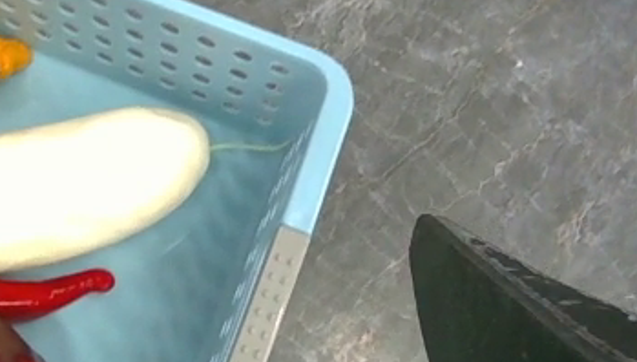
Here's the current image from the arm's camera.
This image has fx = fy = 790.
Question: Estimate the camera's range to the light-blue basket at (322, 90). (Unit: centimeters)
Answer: Depth: 28.6 centimeters.

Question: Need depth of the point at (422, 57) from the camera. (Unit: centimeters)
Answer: I'd say 38.6 centimeters.

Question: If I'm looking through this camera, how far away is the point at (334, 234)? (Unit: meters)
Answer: Depth: 0.355 meters.

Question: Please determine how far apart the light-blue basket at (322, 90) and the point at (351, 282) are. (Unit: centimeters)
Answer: That's roughly 10.0 centimeters.

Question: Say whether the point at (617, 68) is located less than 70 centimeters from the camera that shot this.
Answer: Yes.

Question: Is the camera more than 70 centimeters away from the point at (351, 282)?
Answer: No.

